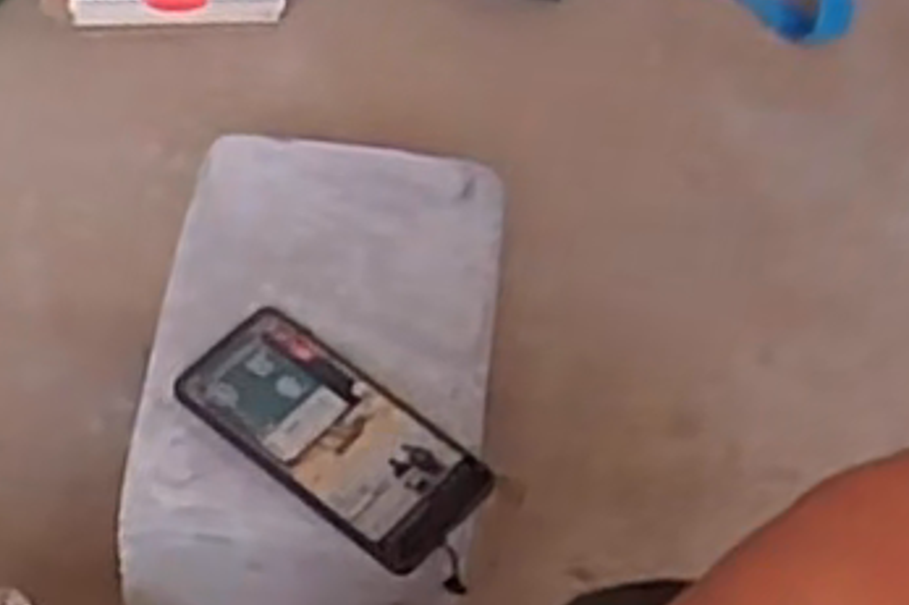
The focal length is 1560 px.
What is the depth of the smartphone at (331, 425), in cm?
80.4
